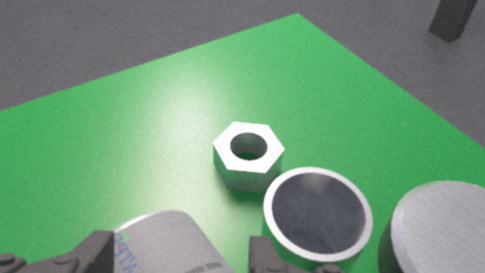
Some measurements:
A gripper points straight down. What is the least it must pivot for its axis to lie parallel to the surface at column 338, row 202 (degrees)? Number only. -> 1
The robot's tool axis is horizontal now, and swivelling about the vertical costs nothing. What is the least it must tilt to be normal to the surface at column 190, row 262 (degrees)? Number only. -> 64
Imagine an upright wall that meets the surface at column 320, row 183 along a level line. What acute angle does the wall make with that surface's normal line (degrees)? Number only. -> 89
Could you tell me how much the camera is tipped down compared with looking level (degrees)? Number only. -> 47
